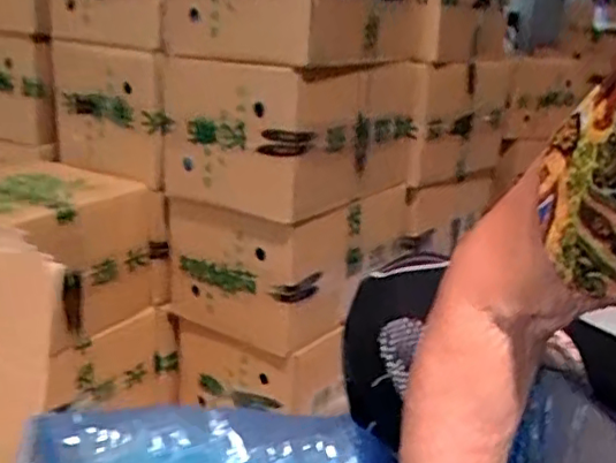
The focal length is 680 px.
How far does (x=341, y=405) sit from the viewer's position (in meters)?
0.977

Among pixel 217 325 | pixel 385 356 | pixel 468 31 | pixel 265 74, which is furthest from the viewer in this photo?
pixel 468 31

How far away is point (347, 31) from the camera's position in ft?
2.699

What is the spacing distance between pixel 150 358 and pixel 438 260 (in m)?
0.582

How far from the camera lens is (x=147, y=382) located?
3.181ft

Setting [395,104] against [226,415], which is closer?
[226,415]

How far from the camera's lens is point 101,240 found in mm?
866

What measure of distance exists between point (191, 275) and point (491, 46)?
62.0cm

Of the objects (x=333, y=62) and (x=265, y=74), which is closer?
(x=265, y=74)

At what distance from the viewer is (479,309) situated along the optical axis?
0.387 meters

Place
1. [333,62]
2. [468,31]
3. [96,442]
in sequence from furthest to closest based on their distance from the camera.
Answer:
[468,31]
[333,62]
[96,442]

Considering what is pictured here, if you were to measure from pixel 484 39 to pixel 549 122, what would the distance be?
1.804 feet

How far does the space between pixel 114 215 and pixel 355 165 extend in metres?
0.318

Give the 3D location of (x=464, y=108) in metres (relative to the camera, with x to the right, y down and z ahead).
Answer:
(0.255, -0.199, 1.107)

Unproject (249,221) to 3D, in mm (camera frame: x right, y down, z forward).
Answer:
(-73, -12, 848)

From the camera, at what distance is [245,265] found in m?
0.869

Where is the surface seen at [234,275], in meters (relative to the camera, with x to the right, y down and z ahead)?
(-0.097, 0.059, 0.897)

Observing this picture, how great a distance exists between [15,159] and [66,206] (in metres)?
0.420

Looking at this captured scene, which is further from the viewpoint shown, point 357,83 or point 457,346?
point 357,83

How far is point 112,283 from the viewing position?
878 millimetres

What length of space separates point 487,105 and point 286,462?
0.889 m

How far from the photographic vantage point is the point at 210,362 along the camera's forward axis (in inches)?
38.03

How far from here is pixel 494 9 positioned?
3.641ft
